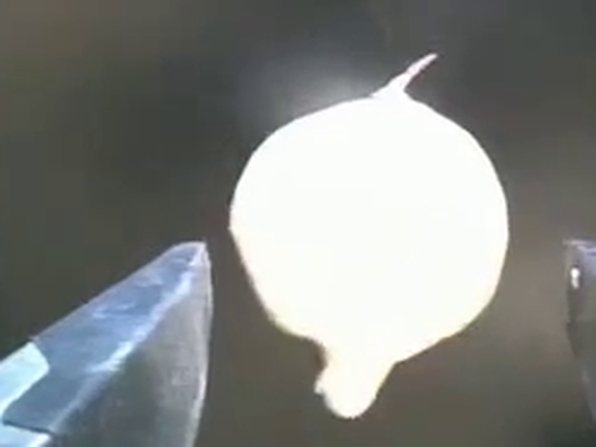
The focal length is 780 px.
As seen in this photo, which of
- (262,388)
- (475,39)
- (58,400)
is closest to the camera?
(58,400)

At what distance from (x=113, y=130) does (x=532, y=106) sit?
0.084 metres

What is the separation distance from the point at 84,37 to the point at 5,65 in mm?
17

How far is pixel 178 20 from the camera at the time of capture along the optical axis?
0.485 ft

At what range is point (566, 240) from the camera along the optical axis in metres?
0.161

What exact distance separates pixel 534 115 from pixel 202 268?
8.5cm

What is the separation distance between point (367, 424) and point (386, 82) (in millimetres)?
76

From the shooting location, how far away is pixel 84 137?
155mm

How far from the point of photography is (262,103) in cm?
15.3

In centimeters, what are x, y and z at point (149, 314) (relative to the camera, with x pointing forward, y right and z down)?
(8.2, -1.5, 0.9)

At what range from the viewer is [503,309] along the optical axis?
0.546 ft

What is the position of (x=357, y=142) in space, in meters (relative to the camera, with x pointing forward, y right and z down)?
(0.129, 0.010, -0.014)

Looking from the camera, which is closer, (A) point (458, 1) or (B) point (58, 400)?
(B) point (58, 400)

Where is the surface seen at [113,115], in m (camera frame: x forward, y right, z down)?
(0.154, -0.036, -0.022)

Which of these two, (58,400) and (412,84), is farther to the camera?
(412,84)

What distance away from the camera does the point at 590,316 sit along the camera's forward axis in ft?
0.313

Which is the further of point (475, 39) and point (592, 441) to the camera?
point (592, 441)

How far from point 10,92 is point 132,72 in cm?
2.4

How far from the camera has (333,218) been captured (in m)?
0.127

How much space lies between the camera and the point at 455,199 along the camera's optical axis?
0.126 m

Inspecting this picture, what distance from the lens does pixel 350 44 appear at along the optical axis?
0.149m

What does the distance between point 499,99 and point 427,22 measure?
0.021 metres

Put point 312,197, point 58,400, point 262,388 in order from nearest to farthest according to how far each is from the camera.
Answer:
point 58,400
point 312,197
point 262,388
